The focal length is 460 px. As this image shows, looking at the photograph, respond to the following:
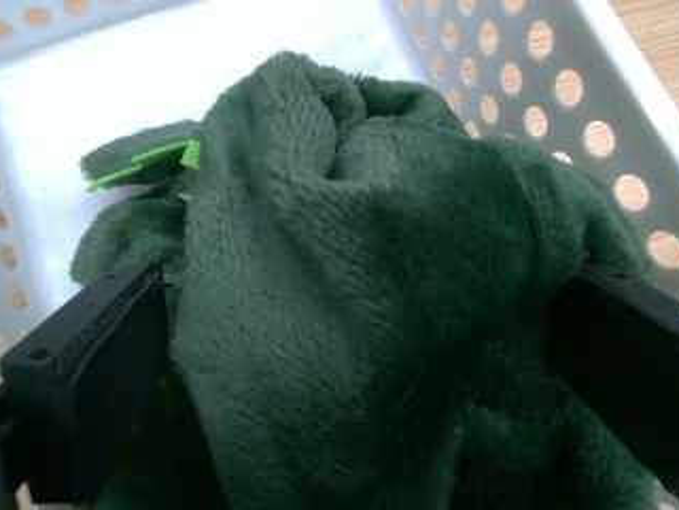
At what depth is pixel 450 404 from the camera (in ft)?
0.237

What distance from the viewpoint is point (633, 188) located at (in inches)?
4.11

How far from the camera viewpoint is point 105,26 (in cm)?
17.0

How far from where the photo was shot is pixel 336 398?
0.220ft

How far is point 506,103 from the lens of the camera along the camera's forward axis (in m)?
0.134

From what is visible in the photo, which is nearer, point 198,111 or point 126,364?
point 126,364

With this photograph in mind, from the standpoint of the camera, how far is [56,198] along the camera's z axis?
0.157m

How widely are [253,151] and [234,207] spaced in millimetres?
13

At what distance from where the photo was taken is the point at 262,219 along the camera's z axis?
0.076 metres

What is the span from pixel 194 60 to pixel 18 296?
0.104 metres

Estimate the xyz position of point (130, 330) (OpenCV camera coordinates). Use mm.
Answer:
(-35, 12, 74)

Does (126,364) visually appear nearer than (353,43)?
Yes

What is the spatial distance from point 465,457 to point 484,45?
0.359 ft

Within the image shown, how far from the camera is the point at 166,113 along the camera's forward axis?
16.7cm

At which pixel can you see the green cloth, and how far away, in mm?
(370, 319), 68 mm

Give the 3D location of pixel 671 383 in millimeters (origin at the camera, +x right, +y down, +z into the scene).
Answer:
(47, 18, 68)

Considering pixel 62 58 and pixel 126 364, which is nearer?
pixel 126 364

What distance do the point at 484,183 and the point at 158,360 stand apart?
0.065m
